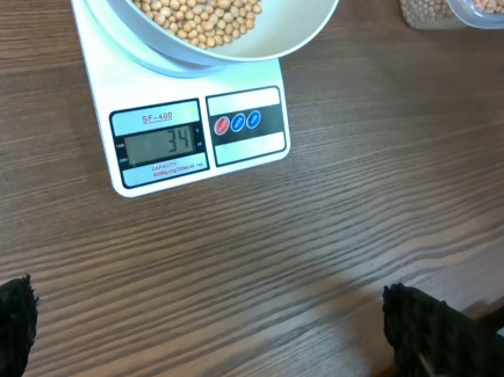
- Compared with the jaws, is the white scale at pixel (193,117) on the left or the right?
- left
- Give the along-axis distance from the fingertip plane to the white scale at pixel (193,117). Give it in cm.
- 19.9 cm
